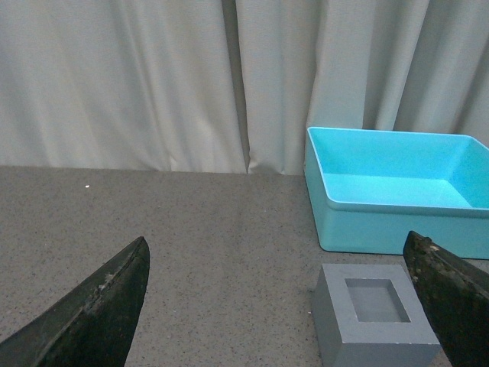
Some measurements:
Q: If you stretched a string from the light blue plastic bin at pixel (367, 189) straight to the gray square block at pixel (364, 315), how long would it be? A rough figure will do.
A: approx. 35 cm
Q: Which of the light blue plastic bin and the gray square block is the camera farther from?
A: the light blue plastic bin
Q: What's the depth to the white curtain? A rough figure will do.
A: approx. 55 cm
